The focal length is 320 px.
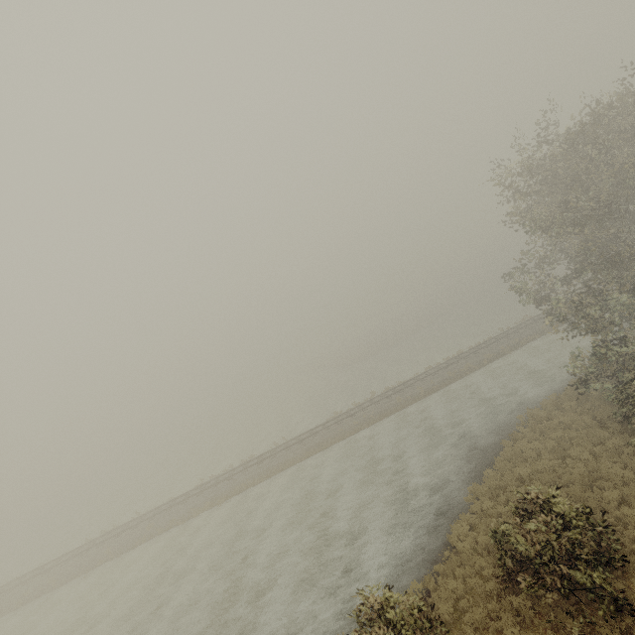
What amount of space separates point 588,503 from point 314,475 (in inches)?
692

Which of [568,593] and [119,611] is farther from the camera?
[119,611]

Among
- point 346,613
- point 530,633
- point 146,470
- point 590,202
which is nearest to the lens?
point 530,633

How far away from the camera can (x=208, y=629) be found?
1445 cm

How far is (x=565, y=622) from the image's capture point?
28.3ft

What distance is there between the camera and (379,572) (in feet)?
44.0

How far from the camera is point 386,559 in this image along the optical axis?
14.0 metres

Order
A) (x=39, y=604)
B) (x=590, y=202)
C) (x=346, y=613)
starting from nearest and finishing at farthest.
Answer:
(x=346, y=613)
(x=590, y=202)
(x=39, y=604)

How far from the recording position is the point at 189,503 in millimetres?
27641

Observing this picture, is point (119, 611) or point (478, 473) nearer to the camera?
point (478, 473)

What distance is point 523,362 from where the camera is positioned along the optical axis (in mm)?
29250

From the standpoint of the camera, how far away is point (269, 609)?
555 inches

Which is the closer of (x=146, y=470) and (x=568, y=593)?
(x=568, y=593)

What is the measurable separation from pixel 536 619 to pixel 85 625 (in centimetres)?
2431

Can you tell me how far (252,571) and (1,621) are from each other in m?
22.2
